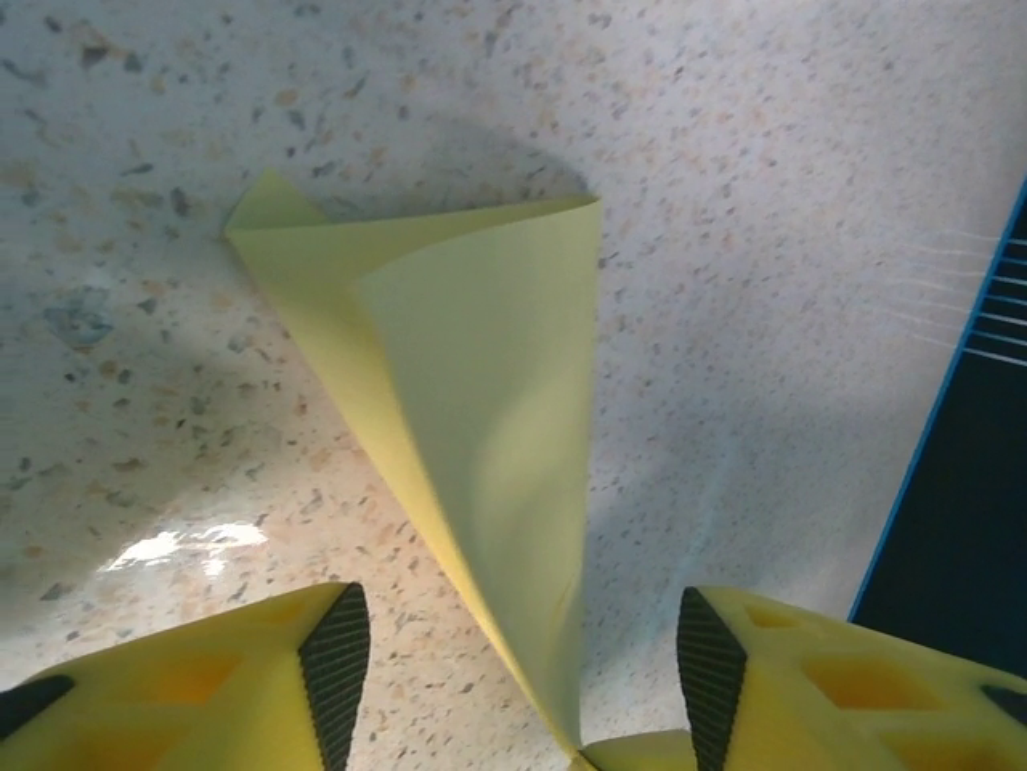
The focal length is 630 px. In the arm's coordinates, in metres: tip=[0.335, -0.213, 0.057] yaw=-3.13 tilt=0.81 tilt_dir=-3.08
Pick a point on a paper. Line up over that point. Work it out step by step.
Paper: at (466, 402)
Where the gripper would land: (352, 490)
Offset right in the picture ≈ 0.024 m
Offset up in the picture ≈ 0.013 m
Picture right, in the arm's axes = (cos(yaw), sin(yaw)) = (cos(-3.13), sin(-3.13)) = (-1.000, -0.012)
Picture up, in the arm's axes = (-sin(yaw), cos(yaw)) = (0.012, -1.000)
Move = offset right * picture right + offset up * picture up = 0.024 * (-1.000, -0.012) + 0.013 * (0.012, -1.000) = (-0.024, -0.013) m
New position = tip + move = (0.335, -0.213) + (-0.024, -0.013) = (0.311, -0.226) m
Length of the move = sqrt((-0.024)^2 + (-0.013)^2) = 0.027 m
Lined up before moving (within 0.02 m)? 0.027 >= 0.02, so no
